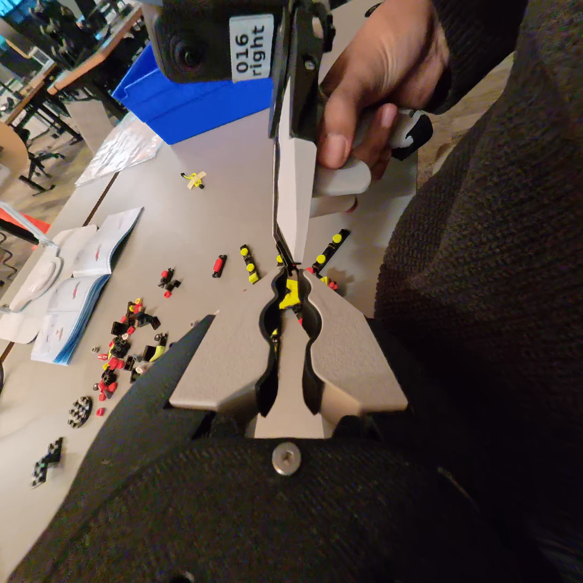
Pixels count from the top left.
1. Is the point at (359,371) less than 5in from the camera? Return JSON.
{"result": true}
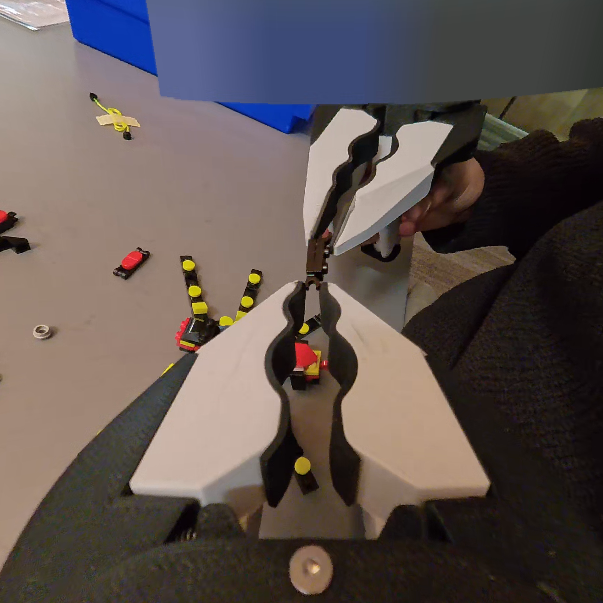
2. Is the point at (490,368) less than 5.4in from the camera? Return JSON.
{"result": false}
